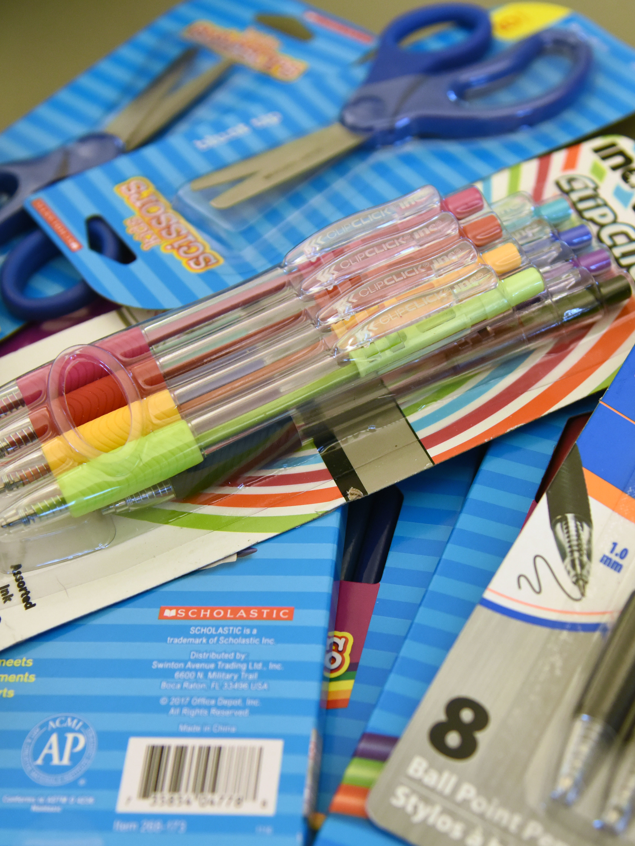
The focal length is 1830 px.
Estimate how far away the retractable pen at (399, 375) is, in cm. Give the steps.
Edge pixels: (108, 511), (624, 276)
Actual size parallel to the image plane ≈ 14.0 cm
Apparent size = √((624 − 108)² + (511 − 276)²) = 567 px
Depth = focal length × actual size / apparent size = 1830 × 14.0 / 567 = 45.2 cm
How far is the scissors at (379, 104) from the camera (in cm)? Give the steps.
Edge pixels: (194, 180), (589, 71)
Actual size parallel to the image plane ≈ 11.4 cm
Apparent size = √((589 − 194)² + (180 − 71)²) = 410 px
Depth = focal length × actual size / apparent size = 1830 × 11.4 / 410 = 50.9 cm
